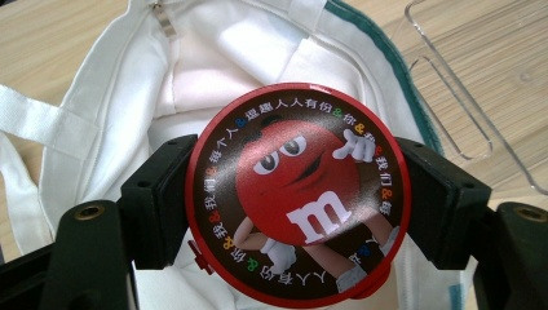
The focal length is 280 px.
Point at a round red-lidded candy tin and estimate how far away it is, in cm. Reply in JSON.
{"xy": [297, 190], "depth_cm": 6.9}
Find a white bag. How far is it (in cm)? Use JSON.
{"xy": [185, 53], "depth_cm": 26.2}
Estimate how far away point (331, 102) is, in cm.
7.4
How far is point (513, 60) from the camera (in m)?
0.28
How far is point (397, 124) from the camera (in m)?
0.18
